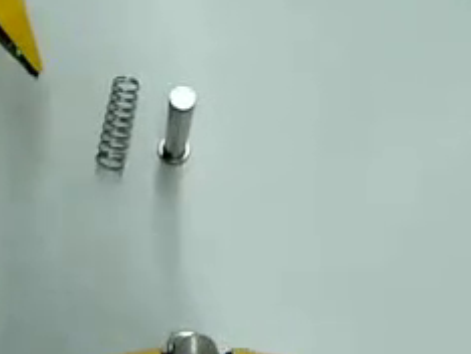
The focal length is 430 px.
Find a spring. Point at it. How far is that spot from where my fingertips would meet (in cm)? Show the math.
Where the fingertips would meet: at (210, 346), depth ≈ 12.5 cm
Spring: at (121, 103), depth ≈ 22.9 cm
Forward = object depth − fingertip depth = 22.9 − 12.5 = 10.4 cm
Right of the fingertips ≈ -4.6 cm
Down from the fingertips ≈ -8.9 cm
Distance = √(forward² + right² + down²) = √(10.4² + (-4.6)² + (-8.9)²) = 14.4 cm
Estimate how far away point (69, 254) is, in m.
0.202
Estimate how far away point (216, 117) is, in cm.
24.3
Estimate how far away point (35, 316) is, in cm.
18.7
